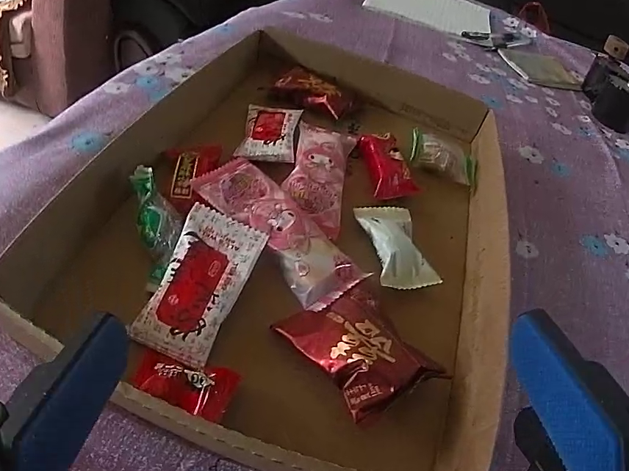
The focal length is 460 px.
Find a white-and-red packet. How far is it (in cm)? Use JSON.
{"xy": [197, 282], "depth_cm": 18.8}
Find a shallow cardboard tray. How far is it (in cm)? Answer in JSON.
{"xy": [491, 260], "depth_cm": 22.8}
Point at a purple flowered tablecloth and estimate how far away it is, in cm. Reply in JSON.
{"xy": [619, 216], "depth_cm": 33.2}
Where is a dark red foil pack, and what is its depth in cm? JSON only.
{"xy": [362, 351], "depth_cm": 17.4}
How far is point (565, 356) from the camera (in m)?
0.082
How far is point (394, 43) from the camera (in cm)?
49.3
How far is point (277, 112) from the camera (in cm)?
30.9
